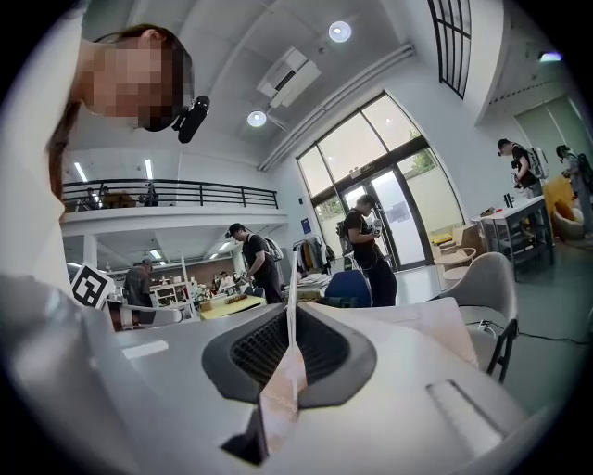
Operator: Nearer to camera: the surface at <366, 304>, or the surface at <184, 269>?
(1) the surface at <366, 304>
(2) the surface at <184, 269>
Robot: 1
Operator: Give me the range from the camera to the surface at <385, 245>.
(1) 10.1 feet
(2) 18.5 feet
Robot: 1
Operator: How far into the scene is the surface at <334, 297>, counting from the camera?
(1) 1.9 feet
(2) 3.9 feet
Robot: 2
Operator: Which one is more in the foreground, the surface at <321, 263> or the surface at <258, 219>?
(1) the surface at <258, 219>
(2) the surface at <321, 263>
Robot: 2
